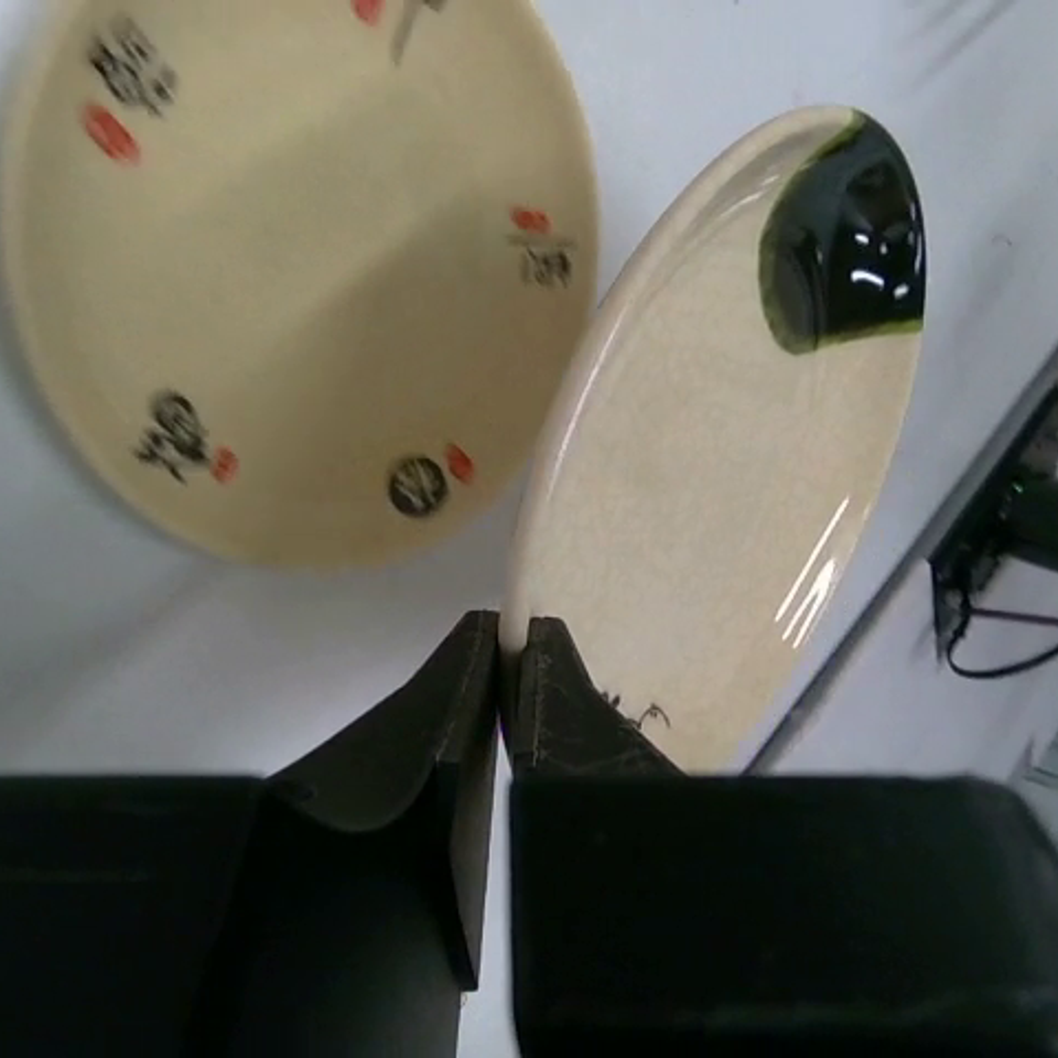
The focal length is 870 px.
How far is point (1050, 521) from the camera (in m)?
0.570
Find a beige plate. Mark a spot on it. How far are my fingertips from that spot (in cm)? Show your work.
Where the fingertips would meet: at (514, 635), depth ≈ 14.9 cm
Beige plate: at (300, 221), depth ≈ 20.3 cm
Ahead = object depth - fingertip depth = 20.3 - 14.9 = 5.4 cm
Right of the fingertips ≈ -5.2 cm
Down from the fingertips ≈ -9.1 cm
Total distance = √(ahead² + right² + down²) = √(5.4² + (-5.2)² + (-9.1)²) = 11.8 cm
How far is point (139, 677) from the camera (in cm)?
21.0
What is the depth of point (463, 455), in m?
0.250
